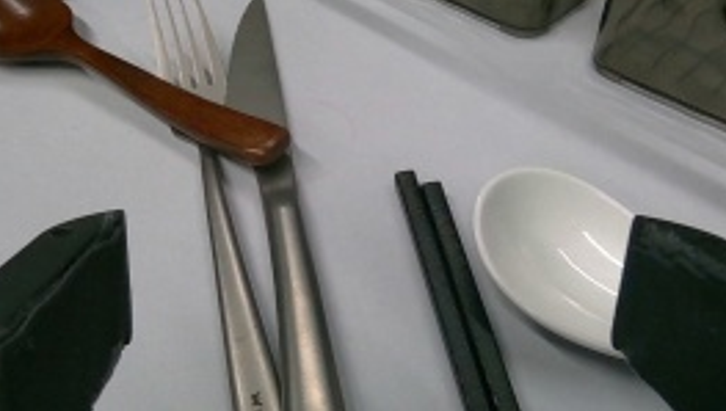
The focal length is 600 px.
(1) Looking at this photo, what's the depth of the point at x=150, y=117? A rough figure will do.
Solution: about 0.21 meters
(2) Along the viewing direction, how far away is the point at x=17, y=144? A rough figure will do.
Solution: about 0.20 meters
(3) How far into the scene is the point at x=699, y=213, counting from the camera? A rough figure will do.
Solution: about 0.17 meters
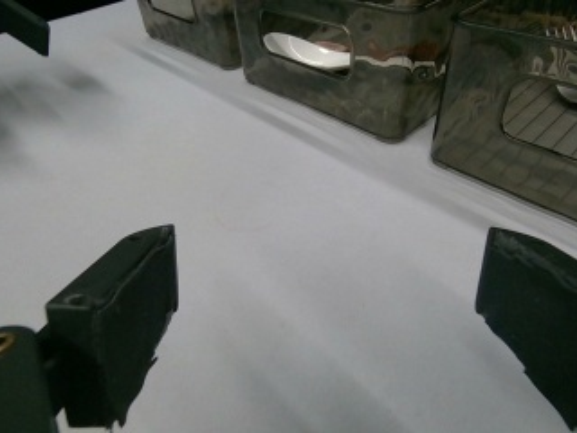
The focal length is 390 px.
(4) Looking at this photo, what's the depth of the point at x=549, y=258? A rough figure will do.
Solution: about 0.08 meters
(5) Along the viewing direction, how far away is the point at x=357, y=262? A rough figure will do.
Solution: about 0.17 meters
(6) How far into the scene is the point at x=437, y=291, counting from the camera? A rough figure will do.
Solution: about 0.16 meters
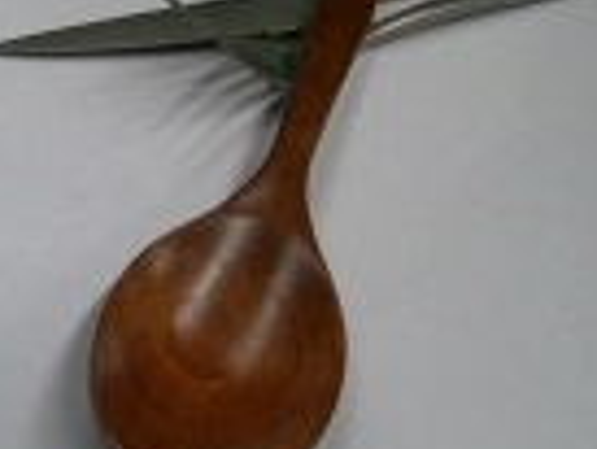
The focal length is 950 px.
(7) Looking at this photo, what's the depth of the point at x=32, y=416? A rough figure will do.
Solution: about 0.15 meters
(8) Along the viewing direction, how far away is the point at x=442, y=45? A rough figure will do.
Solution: about 0.27 meters
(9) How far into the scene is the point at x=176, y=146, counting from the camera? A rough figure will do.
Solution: about 0.21 meters
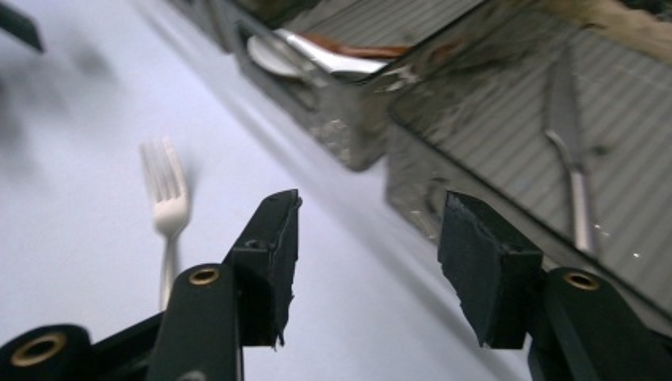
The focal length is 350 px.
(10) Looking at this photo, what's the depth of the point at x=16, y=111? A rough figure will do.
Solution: about 0.29 meters
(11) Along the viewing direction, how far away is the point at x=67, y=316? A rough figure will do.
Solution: about 0.19 meters
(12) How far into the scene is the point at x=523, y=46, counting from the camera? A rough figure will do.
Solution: about 0.26 meters
